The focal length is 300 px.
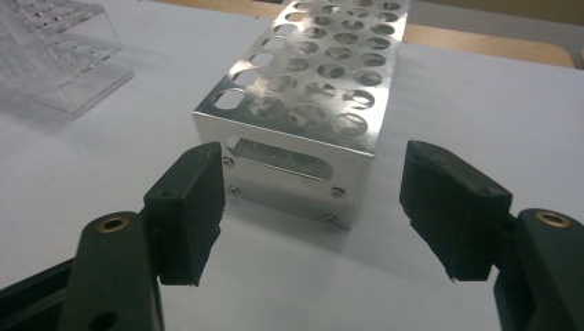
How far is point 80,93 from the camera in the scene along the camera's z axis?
288 millimetres

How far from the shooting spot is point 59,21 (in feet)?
0.827

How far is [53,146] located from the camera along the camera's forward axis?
0.254m

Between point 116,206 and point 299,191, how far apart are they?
0.134 metres

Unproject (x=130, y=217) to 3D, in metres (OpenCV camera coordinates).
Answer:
(-0.038, 0.012, 0.071)

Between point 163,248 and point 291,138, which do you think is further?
point 291,138

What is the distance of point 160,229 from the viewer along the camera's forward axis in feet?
0.235

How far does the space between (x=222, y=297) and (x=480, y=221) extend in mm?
146

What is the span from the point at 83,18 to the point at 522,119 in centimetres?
40.4

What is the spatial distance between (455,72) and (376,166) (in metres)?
0.174

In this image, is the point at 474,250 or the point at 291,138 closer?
the point at 474,250

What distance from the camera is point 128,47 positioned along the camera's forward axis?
36.3cm

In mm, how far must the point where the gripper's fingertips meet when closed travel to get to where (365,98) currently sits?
83

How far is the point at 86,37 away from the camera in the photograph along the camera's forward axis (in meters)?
0.302

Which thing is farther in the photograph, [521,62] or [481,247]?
[521,62]

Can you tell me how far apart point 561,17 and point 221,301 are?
1596 millimetres

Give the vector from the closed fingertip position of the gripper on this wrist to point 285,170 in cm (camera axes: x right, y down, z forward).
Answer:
(-1.2, -0.4, 6.4)

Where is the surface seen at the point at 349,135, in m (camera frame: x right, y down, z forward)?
(0.029, -0.015, 0.154)

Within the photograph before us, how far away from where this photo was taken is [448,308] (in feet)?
0.549

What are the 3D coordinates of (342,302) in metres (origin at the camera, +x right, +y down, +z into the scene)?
(0.029, 0.078, 0.170)

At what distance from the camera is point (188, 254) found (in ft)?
0.239

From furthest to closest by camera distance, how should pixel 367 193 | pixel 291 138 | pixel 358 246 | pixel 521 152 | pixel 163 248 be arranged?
pixel 521 152 > pixel 367 193 > pixel 358 246 > pixel 291 138 > pixel 163 248

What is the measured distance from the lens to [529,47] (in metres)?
0.397

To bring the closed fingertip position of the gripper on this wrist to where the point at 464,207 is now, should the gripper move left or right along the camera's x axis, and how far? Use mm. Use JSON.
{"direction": "right", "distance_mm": 34}

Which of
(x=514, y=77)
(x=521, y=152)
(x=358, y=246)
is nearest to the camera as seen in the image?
(x=358, y=246)

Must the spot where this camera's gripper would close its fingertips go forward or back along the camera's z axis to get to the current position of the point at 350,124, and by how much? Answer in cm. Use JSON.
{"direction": "forward", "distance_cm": 4.6}

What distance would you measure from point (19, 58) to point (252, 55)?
0.204 m
